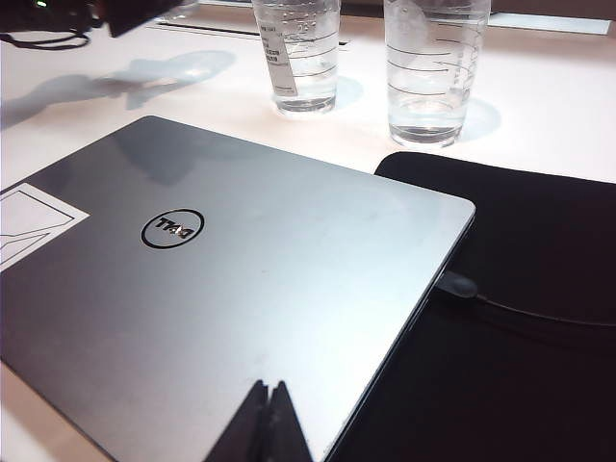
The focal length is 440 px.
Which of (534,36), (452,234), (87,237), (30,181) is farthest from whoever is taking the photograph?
(534,36)

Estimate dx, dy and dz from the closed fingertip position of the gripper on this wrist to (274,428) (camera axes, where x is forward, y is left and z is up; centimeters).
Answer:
(-1.1, -0.1, -0.1)

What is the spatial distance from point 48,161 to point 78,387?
0.283 metres

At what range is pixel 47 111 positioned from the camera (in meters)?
0.498

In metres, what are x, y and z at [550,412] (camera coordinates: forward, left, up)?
(0.191, -0.103, -0.079)

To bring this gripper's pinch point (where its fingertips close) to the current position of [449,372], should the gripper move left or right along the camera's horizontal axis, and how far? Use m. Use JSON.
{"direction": "right", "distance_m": 0.074}

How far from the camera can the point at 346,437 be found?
185 mm

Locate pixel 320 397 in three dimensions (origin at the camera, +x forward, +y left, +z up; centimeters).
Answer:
(18.8, -0.3, -7.2)

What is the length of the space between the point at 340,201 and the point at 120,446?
18.2 centimetres

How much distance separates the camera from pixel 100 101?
0.509 meters

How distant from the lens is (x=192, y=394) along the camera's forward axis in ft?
0.637

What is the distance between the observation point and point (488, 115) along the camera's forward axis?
41.3 cm

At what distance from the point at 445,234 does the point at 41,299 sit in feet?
0.762

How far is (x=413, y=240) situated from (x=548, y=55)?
400 millimetres

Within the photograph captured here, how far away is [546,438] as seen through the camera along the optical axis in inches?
7.19

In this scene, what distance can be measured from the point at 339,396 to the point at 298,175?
17.2 cm

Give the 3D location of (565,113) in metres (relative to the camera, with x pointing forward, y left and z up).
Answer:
(0.407, -0.233, 0.108)

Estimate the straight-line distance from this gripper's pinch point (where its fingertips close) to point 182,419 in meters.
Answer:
0.110

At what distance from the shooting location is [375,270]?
24.0 cm

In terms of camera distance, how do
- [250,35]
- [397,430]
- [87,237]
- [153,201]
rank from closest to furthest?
[397,430] → [87,237] → [153,201] → [250,35]

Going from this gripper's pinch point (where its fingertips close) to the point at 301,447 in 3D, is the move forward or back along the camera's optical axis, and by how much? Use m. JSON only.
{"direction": "back", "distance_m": 0.017}

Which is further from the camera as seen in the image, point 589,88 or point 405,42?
point 589,88

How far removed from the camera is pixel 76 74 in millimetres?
586

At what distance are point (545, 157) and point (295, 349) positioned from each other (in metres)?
0.268

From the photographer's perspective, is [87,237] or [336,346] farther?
[87,237]

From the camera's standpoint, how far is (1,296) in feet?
0.819

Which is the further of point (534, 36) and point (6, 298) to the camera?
point (534, 36)
